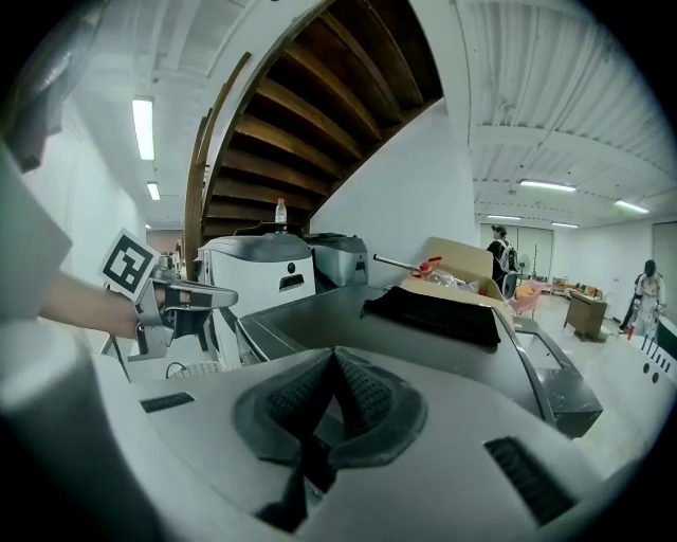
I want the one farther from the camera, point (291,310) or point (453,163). Point (453,163)
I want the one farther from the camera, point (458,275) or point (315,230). Point (315,230)
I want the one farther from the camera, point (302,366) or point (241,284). Point (241,284)
